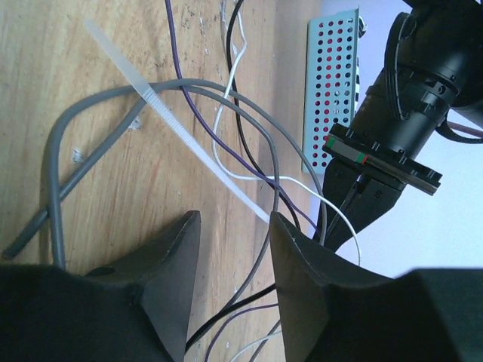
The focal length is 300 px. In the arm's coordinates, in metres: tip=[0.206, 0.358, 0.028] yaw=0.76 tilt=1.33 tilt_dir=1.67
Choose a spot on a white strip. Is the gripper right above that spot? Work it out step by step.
White strip: at (134, 78)
Spot straight below the gripper: (189, 216)
Offset right in the image ≈ -0.048 m
Offset up in the image ≈ 0.058 m
Image right, in the arm's axes = (cos(yaw), sin(yaw)) = (cos(0.76), sin(0.76)) = (0.725, 0.689)
Image up, in the arm's axes = (-sin(yaw), cos(yaw)) = (-0.689, 0.725)
Move = offset right * image right + offset up * image up = -0.048 * (0.725, 0.689) + 0.058 * (-0.689, 0.725) = (-0.075, 0.009) m
Target = tip + move = (0.206, 0.358) + (-0.075, 0.009) = (0.131, 0.367) m
Distance to move = sqrt((-0.075)^2 + 0.009^2) = 0.076 m
Lined up (within 0.02 m)? 0.076 >= 0.02, so no
